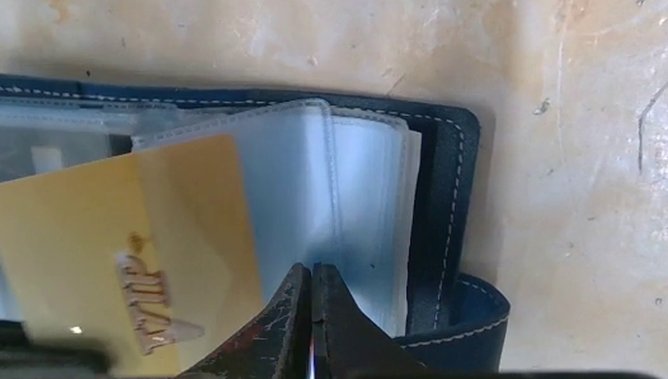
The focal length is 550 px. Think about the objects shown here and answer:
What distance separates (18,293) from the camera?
0.12 meters

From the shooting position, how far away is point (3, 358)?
118 millimetres

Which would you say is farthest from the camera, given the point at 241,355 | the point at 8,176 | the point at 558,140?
the point at 8,176

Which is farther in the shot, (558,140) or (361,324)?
(558,140)

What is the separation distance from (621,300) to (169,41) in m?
0.13

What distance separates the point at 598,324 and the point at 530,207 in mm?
35

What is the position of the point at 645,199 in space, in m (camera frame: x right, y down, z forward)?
(0.069, 0.002, 0.122)

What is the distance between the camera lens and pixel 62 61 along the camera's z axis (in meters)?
0.16

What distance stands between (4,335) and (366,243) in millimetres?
87

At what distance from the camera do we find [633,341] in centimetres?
13.3

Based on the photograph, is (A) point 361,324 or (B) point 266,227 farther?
(B) point 266,227

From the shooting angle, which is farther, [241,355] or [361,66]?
[361,66]

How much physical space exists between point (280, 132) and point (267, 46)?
0.02 m

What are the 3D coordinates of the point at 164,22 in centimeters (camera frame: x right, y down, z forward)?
(-4.5, -4.5, 14.7)

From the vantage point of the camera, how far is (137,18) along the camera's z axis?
0.15m

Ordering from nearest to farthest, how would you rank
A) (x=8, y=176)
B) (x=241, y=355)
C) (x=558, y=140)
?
(x=241, y=355), (x=558, y=140), (x=8, y=176)

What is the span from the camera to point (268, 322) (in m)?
0.10

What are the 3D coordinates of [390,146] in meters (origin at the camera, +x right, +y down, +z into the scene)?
(0.013, -0.010, 0.131)

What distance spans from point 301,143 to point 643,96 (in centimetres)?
7.6

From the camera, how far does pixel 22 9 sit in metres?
0.16

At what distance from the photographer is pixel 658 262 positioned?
12.5 cm

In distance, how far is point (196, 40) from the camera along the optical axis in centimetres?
14.5

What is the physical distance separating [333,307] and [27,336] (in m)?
0.07
